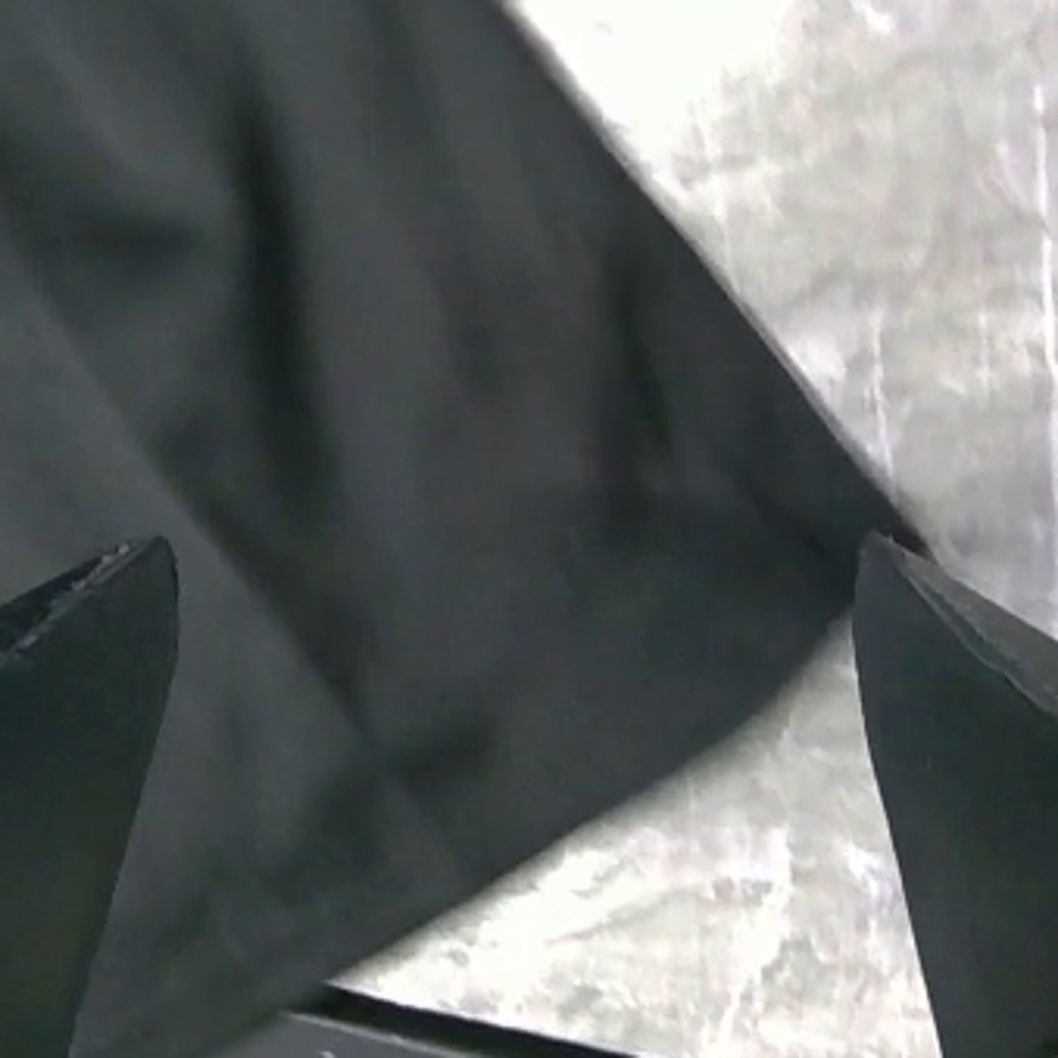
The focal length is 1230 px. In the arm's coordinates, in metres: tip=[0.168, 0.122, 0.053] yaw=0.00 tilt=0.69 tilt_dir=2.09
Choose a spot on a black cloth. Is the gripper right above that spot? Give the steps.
Black cloth: at (51, 170)
Going straight down, the gripper lands at: (637, 461)
Offset right in the picture ≈ -0.107 m
Offset up in the picture ≈ 0.041 m
Picture right, in the arm's axes = (cos(yaw), sin(yaw)) = (cos(0.00), sin(0.00)) = (1.000, 0.000)
Picture up, in the arm's axes = (-sin(yaw), cos(yaw)) = (0.000, 1.000)
Move = offset right × picture right + offset up × picture up = -0.107 × (1.000, 0.000) + 0.041 × (0.000, 1.000) = (-0.107, 0.041) m
New position = tip + move = (0.168, 0.122) + (-0.107, 0.041) = (0.061, 0.163) m
Distance to move = √((-0.107)² + 0.041²) = 0.115 m
Lined up (within 0.02 m)? 0.115 ≥ 0.02, so no
